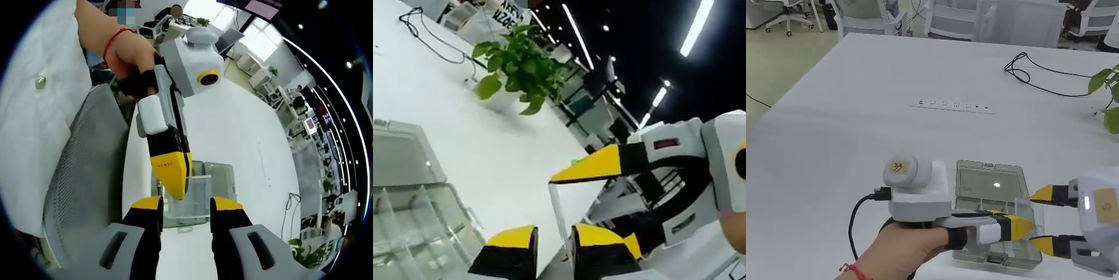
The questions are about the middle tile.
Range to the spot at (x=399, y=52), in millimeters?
366
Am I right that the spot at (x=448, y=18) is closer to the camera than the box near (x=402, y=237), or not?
No.
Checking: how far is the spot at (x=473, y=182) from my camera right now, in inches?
13.6
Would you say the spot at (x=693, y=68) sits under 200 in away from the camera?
Yes.
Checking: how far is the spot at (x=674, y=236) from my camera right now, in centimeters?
11.7
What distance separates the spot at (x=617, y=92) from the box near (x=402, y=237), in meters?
5.875
